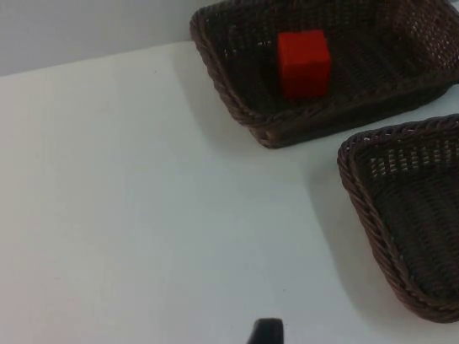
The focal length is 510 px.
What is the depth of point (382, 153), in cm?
49.5
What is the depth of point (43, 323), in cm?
43.8
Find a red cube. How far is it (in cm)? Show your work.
Pixel: (304, 52)
Edges: (302, 31), (307, 97)
Span in pixels = √((307 - 302)² + (97 - 31)²) = 66 px
Real span ≈ 6.8 cm
Depth = focal length × real span / span in pixels = 510 × 6.8 / 66 = 52.5 cm
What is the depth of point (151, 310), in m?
0.448
